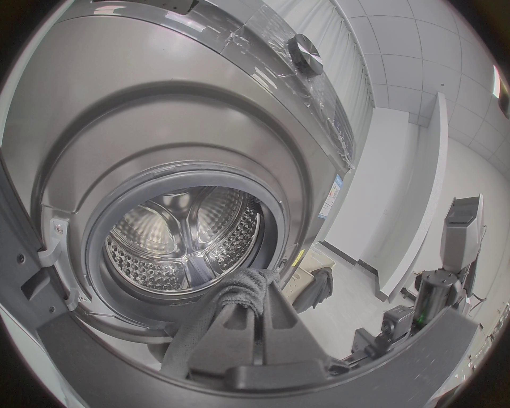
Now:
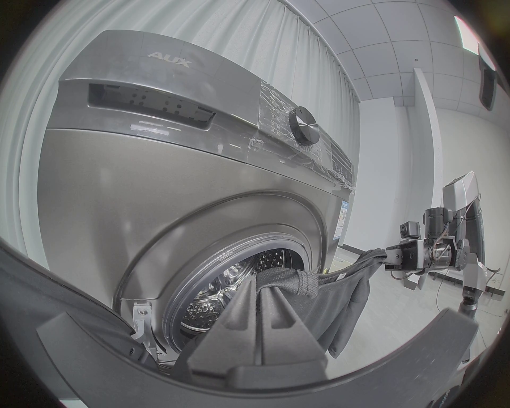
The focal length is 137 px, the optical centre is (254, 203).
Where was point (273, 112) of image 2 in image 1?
[270, 26]
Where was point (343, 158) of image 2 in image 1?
[347, 126]
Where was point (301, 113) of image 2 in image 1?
[304, 41]
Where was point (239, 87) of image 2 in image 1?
out of view
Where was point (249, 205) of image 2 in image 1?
[215, 113]
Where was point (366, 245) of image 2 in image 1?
[346, 245]
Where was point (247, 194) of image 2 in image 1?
[214, 92]
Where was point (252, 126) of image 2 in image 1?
[237, 20]
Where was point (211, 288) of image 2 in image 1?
[177, 248]
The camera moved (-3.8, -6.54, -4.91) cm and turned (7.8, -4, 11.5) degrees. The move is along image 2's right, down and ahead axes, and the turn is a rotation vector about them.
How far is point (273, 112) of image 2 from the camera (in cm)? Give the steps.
Same point in image 1: (270, 26)
Lens distortion: too large to triangulate
Depth by eye ≈ 15.7 cm
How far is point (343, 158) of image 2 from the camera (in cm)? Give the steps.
Same point in image 1: (347, 126)
Lens distortion: too large to triangulate
Depth by eye ≈ 31.7 cm
